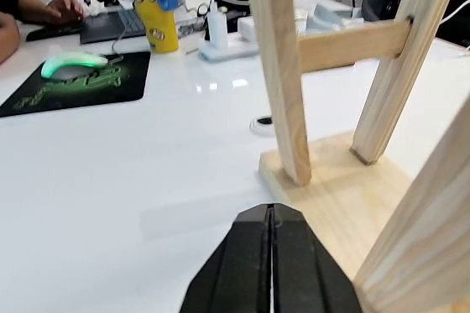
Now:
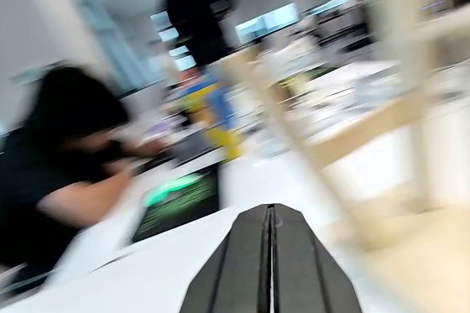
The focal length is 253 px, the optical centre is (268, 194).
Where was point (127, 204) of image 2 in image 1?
[12, 71]
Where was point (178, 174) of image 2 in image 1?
[89, 52]
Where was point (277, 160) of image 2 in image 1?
[214, 67]
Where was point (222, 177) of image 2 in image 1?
[147, 69]
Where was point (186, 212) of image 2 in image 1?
[94, 95]
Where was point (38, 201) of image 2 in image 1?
out of view
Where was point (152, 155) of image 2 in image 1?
[54, 22]
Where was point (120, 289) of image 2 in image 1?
out of view
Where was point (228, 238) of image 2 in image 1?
on the gripper
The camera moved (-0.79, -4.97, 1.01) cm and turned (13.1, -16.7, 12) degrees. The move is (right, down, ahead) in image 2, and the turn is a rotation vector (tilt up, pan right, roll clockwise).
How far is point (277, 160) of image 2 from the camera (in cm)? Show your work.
In image 1: (214, 67)
Lens distortion: small
Corrected for the turn = (214, 67) rotated by (-13.1, 16.7, -12) degrees = (273, 140)
Shift in y = 140 - 160 = -20 px
Pixels from centre = 140 - 194 = -54 px
Depth = (focal length * move down - pixels from centre * move ahead) / shift = (253 * (-4.97) - (-54) * 1.01) / (-20) = (-1257.41 - (-54.54)) / (-20) = -1202.87 / (-20) = 60.1 cm
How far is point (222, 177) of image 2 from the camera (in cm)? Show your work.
In image 1: (147, 69)
Lens distortion: small
Corrected for the turn = (147, 69) rotated by (-13.1, 16.7, -12) degrees = (220, 158)
Shift in y = 158 - 177 = -19 px
Pixels from centre = 158 - 194 = -36 px
Depth = (focal length * move down - pixels from centre * move ahead) / shift = (253 * (-4.97) - (-36) * 1.01) / (-19) = (-1257.41 - (-36.36)) / (-19) = -1221.05 / (-19) = 64.3 cm
